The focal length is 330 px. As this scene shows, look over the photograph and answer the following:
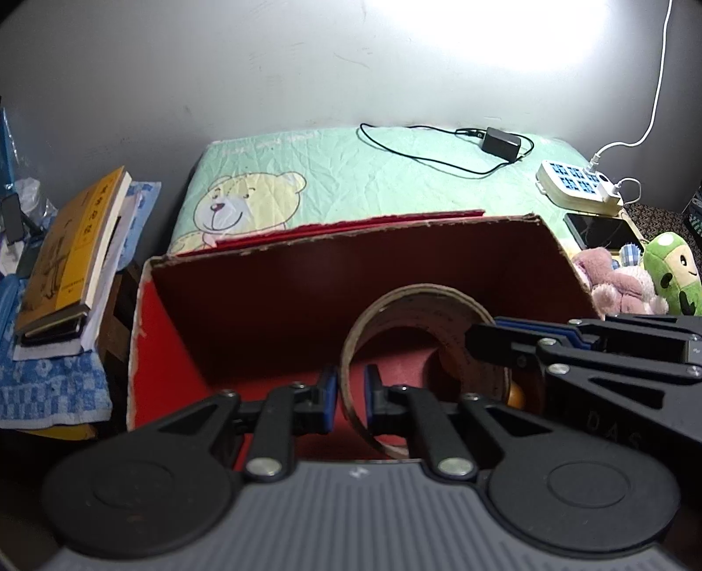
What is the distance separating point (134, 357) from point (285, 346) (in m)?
0.157

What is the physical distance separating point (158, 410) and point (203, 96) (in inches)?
19.56

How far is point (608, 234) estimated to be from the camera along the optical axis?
1.357 feet

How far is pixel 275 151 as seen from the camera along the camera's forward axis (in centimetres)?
47.7

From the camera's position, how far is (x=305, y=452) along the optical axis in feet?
0.787

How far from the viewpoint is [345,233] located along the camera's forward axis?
20.4 cm

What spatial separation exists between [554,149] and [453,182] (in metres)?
0.315

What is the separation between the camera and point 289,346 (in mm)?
291

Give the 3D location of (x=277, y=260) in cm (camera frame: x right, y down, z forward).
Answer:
(-5.4, -2.0, 20.5)

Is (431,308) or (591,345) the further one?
(431,308)

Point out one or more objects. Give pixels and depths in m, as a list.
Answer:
- bear (245,202): 0.405 m
- red box (145,351): 0.157 m

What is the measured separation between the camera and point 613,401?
0.061 meters

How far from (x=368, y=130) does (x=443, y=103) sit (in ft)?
0.496

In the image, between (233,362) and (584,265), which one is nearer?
(233,362)

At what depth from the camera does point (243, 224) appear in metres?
0.382

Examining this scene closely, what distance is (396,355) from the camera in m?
0.293

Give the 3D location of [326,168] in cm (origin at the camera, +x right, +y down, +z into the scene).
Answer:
(-5.3, -18.1, 45.5)

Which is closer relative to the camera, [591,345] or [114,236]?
[591,345]
